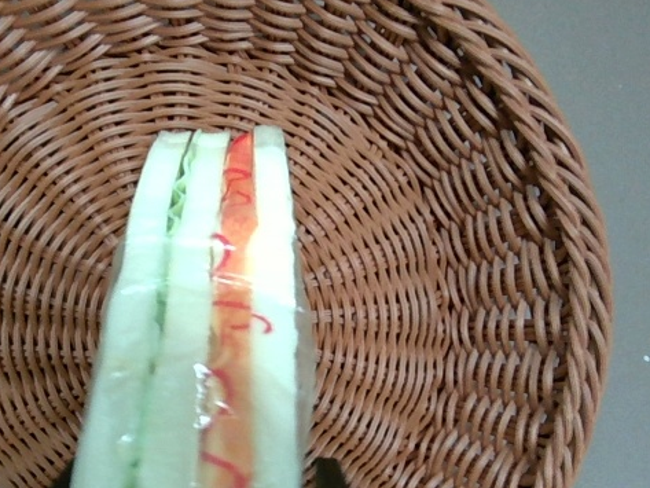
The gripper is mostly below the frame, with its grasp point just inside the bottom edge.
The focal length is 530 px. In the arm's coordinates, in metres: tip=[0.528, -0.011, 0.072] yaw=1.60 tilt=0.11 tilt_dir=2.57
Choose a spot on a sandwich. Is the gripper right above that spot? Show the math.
Sandwich: pixel (195, 382)
Where the gripper would land: (208, 478)
Gap right in the image ≈ -0.002 m
Gap up in the image ≈ 0.037 m
Image right, in the arm's axes = (cos(yaw), sin(yaw)) = (cos(1.60), sin(1.60)) = (-0.029, 1.000)
Image up, in the arm's axes = (-sin(yaw), cos(yaw)) = (-1.000, -0.029)
Move = gap right · image right + gap up · image up = -0.002 · (-0.029, 1.000) + 0.037 · (-1.000, -0.029) = (-0.037, -0.003) m
New position = tip + move = (0.528, -0.011) + (-0.037, -0.003) = (0.491, -0.014) m
Distance to move = √((-0.037)² + (-0.003)²) = 0.037 m
Lined up (within 0.02 m)? 0.037 ≥ 0.02, so no
